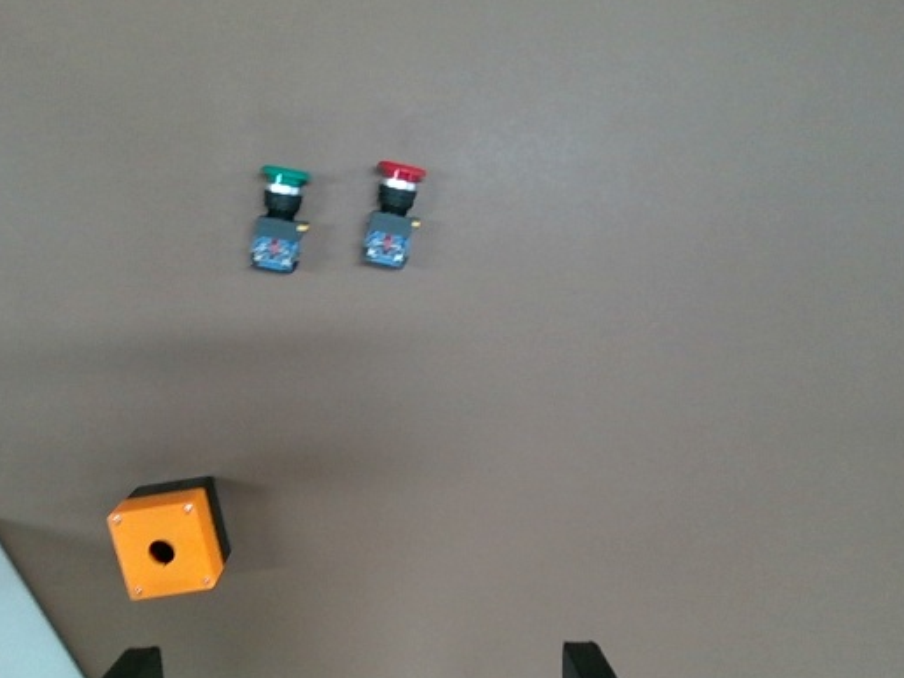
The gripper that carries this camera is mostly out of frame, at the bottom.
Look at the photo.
The orange box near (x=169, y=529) is to the right of the end effector, true? Answer in JSON.
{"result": false}

How far in front of the tool tip does the orange box sit along the gripper's pointing direction, ignoring sideways offset, in cm? Answer in JSON.
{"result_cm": 37.9}

how far left or right do the fingers have to go to be in line with the red cap
(Unit: cm) Answer in JSON. Count right as positive.
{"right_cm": 0.7}

Vertically, in the tool's frame, how far is it from the tool tip's line to the red cap, in cm? Answer in JSON. Positive means down.
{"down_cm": -19.9}

how far forward must the claw go to be level with the red cap
(Unit: cm) Answer in JSON.
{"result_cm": 37.8}

